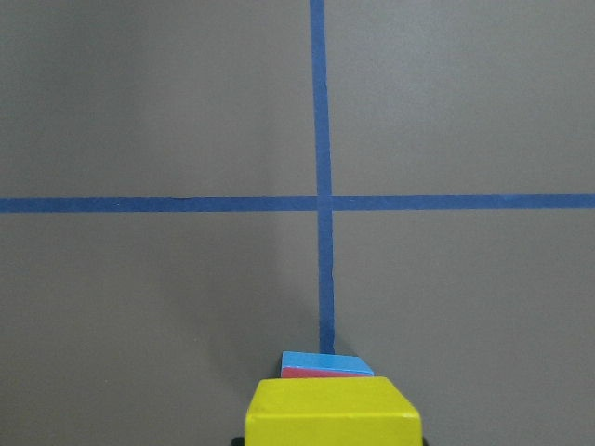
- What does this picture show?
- It shows a grey surface divided by crossing blue lines, with a bright yellow part at the bottom edge and a small blue and red object just beyond it.
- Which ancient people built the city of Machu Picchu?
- The Inca built Machu Picchu in the 15th century.
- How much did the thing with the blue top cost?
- I can't tell its price from the photo.
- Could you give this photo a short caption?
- Blue cross on a grey surface
- Depth to the point at <332, 413>, please. In cm, please. Round it. Answer in JSON.
- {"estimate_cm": 14}
